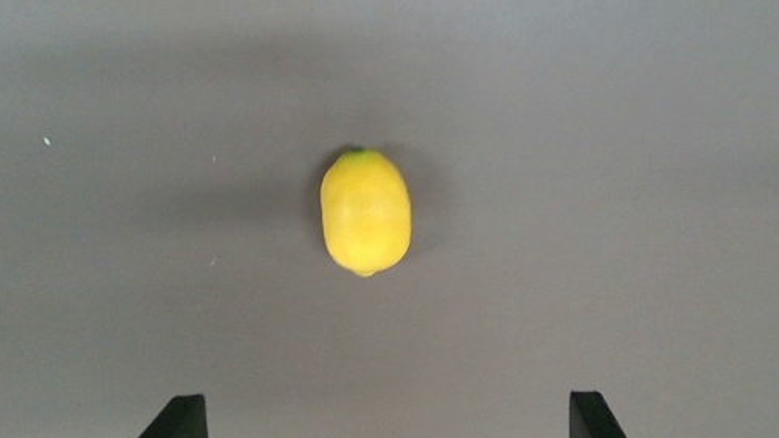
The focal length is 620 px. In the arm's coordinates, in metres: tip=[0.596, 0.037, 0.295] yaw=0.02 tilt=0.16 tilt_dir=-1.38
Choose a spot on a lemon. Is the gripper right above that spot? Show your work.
Lemon: at (364, 192)
Spot straight below the gripper: (399, 153)
Error right in the picture ≈ -0.023 m
Error up in the picture ≈ -0.013 m
Picture right, in the arm's axes = (cos(yaw), sin(yaw)) = (cos(0.02), sin(0.02)) = (1.000, 0.020)
Picture up, in the arm's axes = (-sin(yaw), cos(yaw)) = (-0.020, 1.000)
Move = error right × picture right + error up × picture up = -0.023 × (1.000, 0.020) + (-0.013) × (-0.020, 1.000) = (-0.023, -0.013) m
Goal = tip + move = (0.596, 0.037) + (-0.023, -0.013) = (0.573, 0.024) m
Distance to move = √((-0.023)² + (-0.013)²) = 0.026 m
Lined up (within 0.02 m)? 0.026 ≥ 0.02, so no
